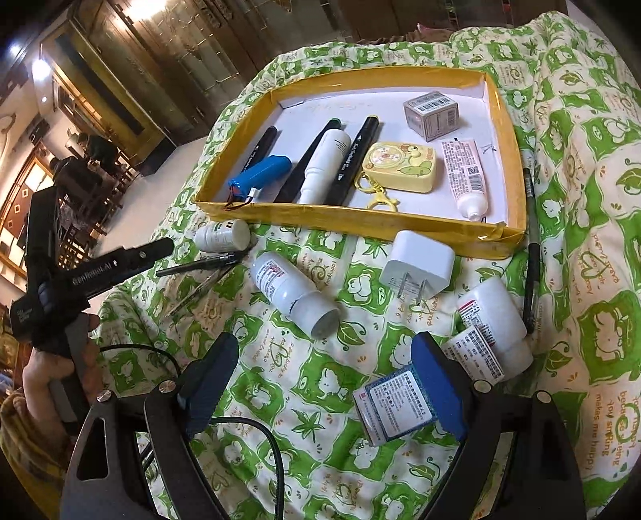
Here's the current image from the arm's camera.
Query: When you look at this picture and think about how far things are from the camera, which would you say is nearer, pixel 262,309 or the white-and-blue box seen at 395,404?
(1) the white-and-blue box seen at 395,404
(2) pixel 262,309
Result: (1) the white-and-blue box seen at 395,404
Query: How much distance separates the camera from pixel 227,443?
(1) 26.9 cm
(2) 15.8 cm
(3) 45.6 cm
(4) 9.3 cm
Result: (2) 15.8 cm
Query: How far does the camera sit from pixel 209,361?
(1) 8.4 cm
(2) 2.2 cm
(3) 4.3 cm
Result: (1) 8.4 cm
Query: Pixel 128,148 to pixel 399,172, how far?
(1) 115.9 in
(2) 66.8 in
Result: (1) 115.9 in
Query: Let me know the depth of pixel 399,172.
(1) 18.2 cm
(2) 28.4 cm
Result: (1) 18.2 cm
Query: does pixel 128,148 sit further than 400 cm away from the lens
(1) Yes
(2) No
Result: (2) No
